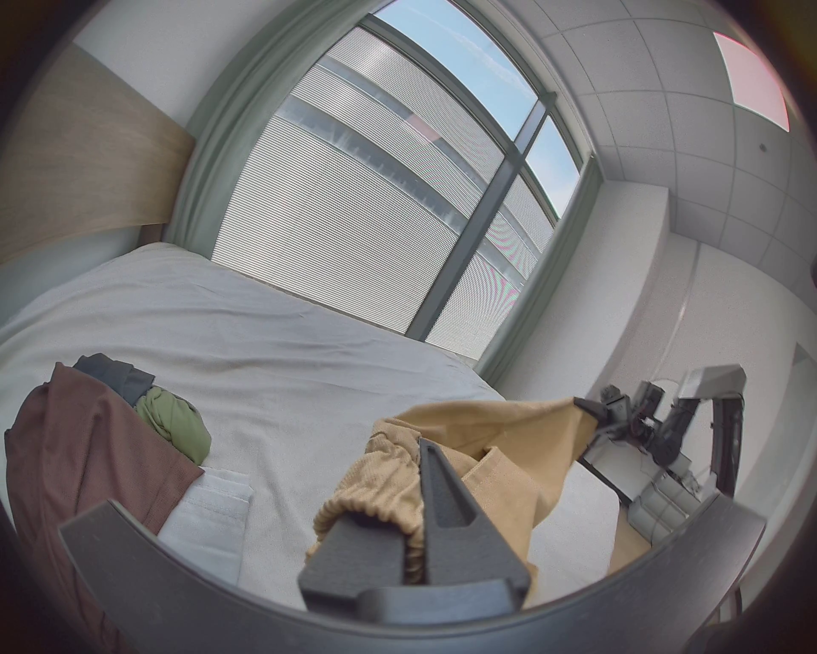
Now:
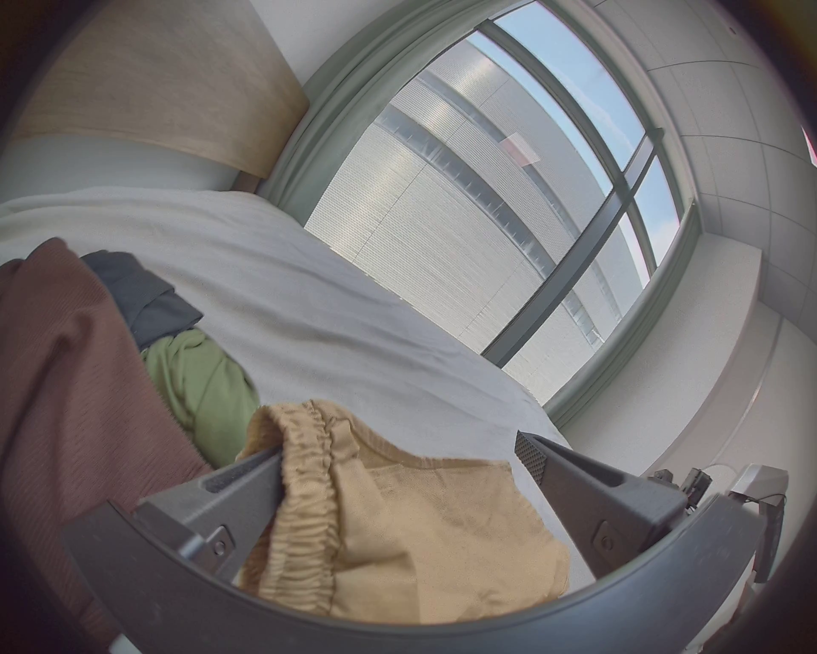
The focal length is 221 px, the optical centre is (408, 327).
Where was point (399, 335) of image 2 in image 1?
[306, 342]
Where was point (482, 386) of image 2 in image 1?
[395, 364]
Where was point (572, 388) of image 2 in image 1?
[497, 343]
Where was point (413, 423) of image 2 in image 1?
[314, 409]
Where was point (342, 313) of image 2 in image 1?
[252, 338]
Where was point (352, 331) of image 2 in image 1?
[262, 352]
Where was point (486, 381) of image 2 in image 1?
[400, 358]
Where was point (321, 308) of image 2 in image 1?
[234, 340]
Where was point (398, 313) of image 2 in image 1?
[308, 321]
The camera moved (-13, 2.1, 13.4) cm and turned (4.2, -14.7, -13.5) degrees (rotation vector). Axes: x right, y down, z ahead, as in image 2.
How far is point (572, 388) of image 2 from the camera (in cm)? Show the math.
In image 1: (497, 343)
Lens distortion: too large to triangulate
Estimated depth ≈ 142.9 cm
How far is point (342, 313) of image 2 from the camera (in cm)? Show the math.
In image 1: (252, 338)
Lens distortion: too large to triangulate
Estimated depth ≈ 46.4 cm
